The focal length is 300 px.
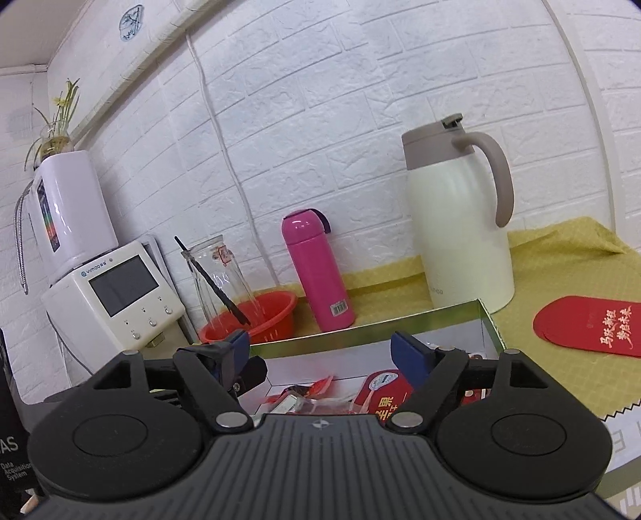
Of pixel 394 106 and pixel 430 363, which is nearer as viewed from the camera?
pixel 430 363

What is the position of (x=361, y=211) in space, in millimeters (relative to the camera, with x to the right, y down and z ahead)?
(66, -84, 495)

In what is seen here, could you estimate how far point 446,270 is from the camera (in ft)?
1.204

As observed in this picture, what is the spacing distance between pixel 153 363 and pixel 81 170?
2.472 ft

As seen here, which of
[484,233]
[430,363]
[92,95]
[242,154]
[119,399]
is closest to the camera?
[119,399]

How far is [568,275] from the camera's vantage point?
0.332 metres

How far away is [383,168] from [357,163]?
0.044 meters

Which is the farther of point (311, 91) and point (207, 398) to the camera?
point (311, 91)

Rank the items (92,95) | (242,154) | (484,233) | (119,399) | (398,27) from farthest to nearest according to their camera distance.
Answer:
(92,95) → (242,154) → (398,27) → (484,233) → (119,399)

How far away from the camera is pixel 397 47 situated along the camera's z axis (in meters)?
0.379

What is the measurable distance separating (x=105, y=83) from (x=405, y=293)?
37.42 inches

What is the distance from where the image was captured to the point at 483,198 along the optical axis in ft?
1.057

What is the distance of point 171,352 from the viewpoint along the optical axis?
2.170ft

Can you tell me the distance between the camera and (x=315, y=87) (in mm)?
443

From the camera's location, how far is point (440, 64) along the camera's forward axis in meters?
0.369

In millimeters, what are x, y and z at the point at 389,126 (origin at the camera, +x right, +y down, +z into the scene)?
(106, -213, 433)

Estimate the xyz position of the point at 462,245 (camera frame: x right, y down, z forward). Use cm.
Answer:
(17.4, -1.9, 34.1)

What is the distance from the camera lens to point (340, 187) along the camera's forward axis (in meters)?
0.492

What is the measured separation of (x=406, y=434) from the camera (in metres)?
0.052

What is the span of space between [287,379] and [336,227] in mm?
271

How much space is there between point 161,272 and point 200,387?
0.711 meters

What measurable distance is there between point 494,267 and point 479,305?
0.103m
